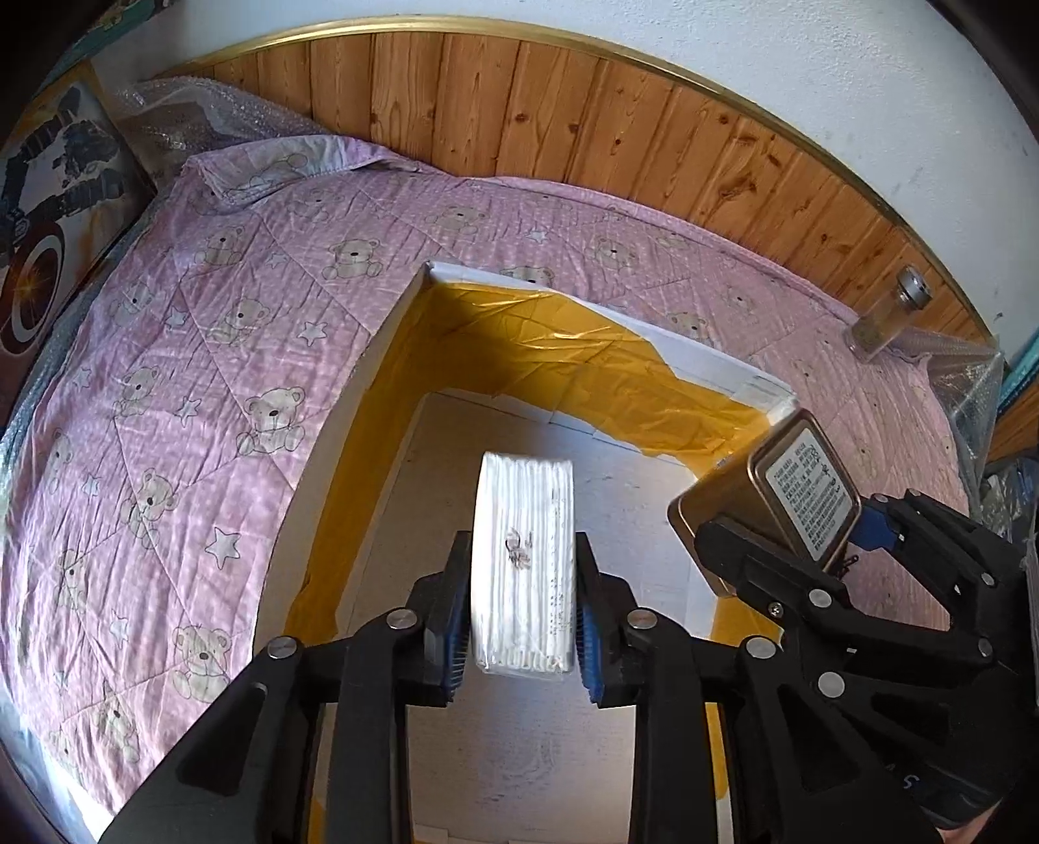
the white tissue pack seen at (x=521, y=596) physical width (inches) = 1
